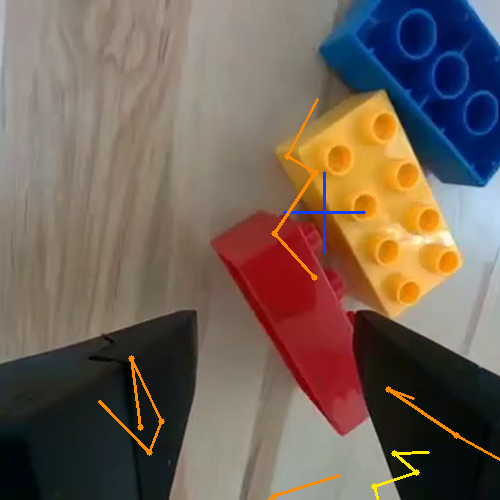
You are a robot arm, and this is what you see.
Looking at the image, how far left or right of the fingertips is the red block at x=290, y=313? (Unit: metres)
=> right by 0.004 m
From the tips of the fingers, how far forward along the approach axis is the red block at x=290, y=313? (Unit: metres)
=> 0.012 m
